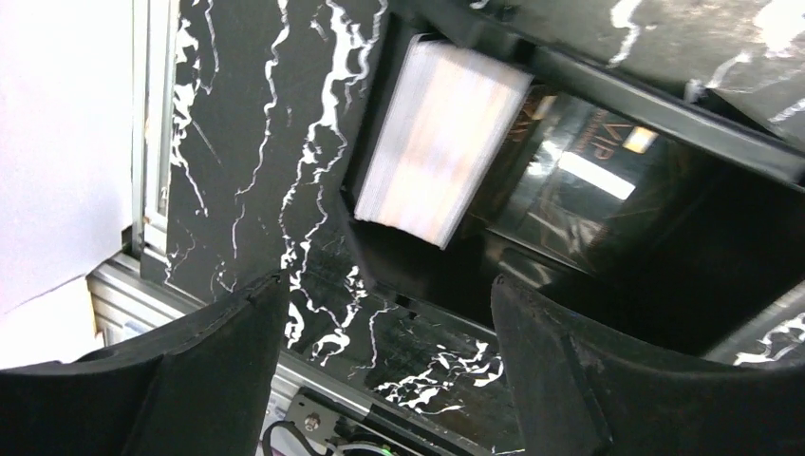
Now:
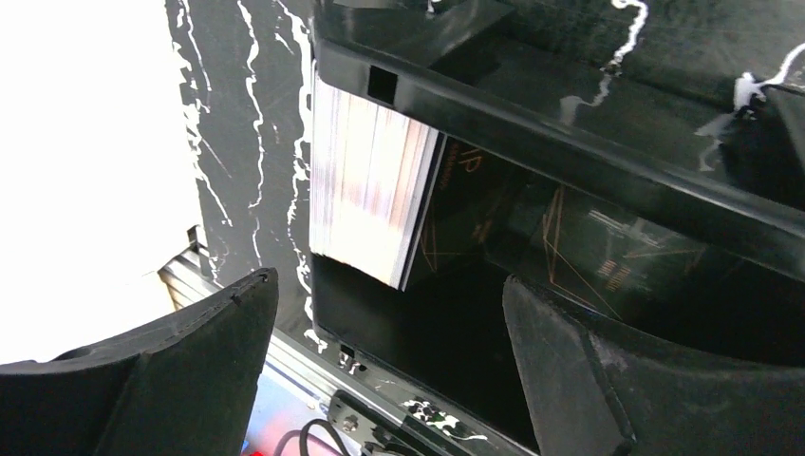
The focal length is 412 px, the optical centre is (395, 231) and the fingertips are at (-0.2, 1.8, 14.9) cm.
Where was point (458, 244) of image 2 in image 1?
[482, 209]
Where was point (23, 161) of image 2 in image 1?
out of view
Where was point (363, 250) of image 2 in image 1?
[415, 211]
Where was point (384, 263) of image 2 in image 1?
[434, 222]
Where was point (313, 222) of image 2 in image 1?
[369, 190]
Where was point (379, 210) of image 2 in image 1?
[442, 172]
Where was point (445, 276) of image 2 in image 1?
[465, 239]
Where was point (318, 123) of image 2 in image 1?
[401, 91]
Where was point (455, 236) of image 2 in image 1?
[485, 200]
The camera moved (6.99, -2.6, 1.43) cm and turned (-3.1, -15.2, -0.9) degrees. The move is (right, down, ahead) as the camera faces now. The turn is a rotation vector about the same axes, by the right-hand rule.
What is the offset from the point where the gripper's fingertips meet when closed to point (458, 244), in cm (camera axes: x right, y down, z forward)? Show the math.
In image 1: (482, 209)
Lens distortion: small
Without the rotation = (482, 209) rotated by (3.1, 15.2, 0.9) degrees = (607, 186)
Disparity in x = 607 - 458 = 149 px
Pixels from centre = 607 - 395 = 212 px
Depth = (focal length · move right - pixels from centre · move ahead) / disparity = (412 · 6.99 - 212 · 1.43) / 149 = (2879.88 - 303.16) / 149 = 2576.72 / 149 = 17.3 cm
Right of the camera = (x - centre x) · depth / focal length = (458 - 395) · 17.3 / 412 = 2.6 cm
Down from the camera = (y - centre y) · depth / focal length = (244 - 231) · 17.3 / 412 = 0.5 cm
Offset = (right, down, depth) - fingertips = (2.6, 0.5, 17.3) - (-0.2, 1.8, 14.9) = (2.8, -1.3, 2.4) cm
Is that point where the fingertips would close? no
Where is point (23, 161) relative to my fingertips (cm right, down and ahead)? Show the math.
In image 1: out of view, so can't triangulate
Depth by eye ≈ 25.7 cm
Right of the camera ≈ -23.6 cm
Down from the camera ≈ -4.5 cm
Offset = (right, down, depth) - fingertips = (-23.6, -4.5, 25.7) - (-0.2, 1.8, 14.9) = (-23.4, -6.3, 10.8) cm
Is that point where the fingertips would close? no
